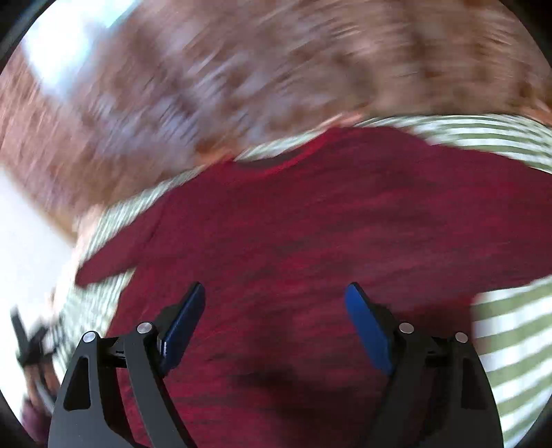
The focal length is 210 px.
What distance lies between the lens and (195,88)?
11.95 inches

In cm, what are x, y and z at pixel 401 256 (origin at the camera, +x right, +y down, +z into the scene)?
(8.8, 1.9, 13.2)

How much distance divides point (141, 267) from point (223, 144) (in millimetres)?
303

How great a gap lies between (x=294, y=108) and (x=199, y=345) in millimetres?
394

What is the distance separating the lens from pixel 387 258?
0.136m

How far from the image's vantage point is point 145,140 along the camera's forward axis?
378 millimetres

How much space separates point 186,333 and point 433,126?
1.200ft

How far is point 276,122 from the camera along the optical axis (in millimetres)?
374

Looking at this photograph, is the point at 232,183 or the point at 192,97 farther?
the point at 192,97

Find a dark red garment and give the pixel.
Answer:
(310, 241)

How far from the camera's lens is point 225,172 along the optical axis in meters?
0.314

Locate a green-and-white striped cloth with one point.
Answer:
[510,344]

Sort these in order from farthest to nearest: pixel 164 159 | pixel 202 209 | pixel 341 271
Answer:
pixel 164 159, pixel 202 209, pixel 341 271

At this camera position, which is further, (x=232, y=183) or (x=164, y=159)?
(x=164, y=159)

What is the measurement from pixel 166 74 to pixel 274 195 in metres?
0.331

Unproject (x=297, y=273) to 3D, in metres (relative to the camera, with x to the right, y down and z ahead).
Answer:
(0.016, 0.033, 0.160)

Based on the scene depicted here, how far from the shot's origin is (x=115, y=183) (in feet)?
1.661

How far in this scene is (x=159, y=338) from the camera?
0.215ft

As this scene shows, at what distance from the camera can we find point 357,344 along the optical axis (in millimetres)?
113
